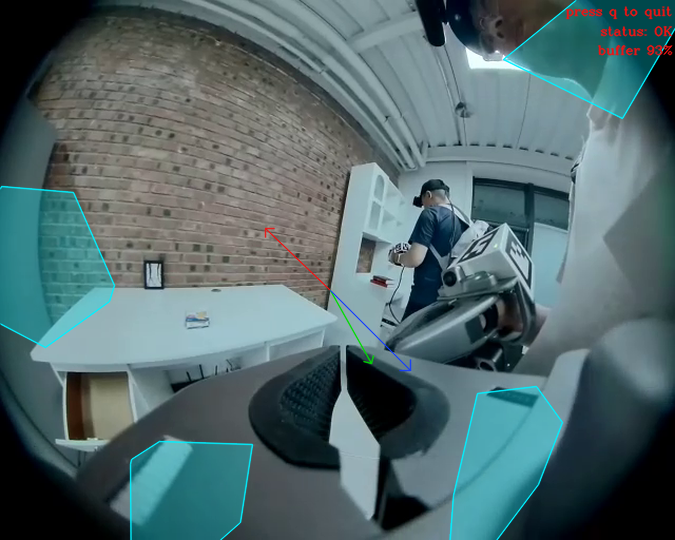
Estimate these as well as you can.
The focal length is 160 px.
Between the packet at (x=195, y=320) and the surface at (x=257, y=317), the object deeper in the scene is the surface at (x=257, y=317).
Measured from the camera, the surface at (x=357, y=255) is one hundred forty-two centimetres away.
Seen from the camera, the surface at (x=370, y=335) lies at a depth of one hundred thirty-one centimetres.
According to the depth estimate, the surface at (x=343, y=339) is one hundred fifty centimetres from the camera.
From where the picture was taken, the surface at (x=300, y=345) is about eighty-three centimetres away.
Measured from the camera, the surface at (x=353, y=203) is one hundred forty-five centimetres away.
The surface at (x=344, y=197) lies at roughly one hundred fifty-seven centimetres from the camera.
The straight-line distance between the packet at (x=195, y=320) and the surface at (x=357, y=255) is one hundred twenty-two centimetres.
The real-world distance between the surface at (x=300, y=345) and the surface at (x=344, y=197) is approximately one hundred forty centimetres.
